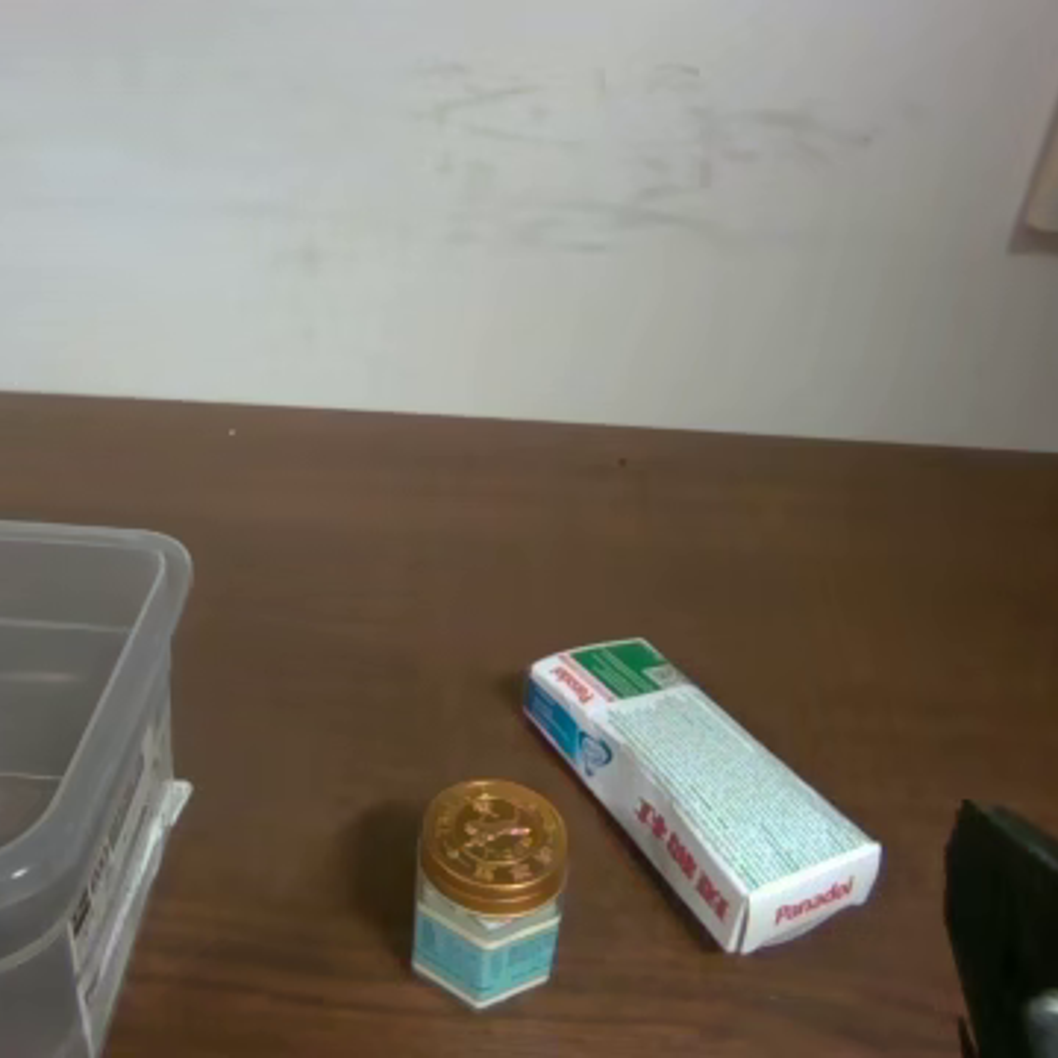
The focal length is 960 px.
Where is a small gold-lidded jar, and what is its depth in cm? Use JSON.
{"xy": [492, 841], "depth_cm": 25.0}
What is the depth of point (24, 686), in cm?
30.6
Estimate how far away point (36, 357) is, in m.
0.619
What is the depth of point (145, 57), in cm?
52.5
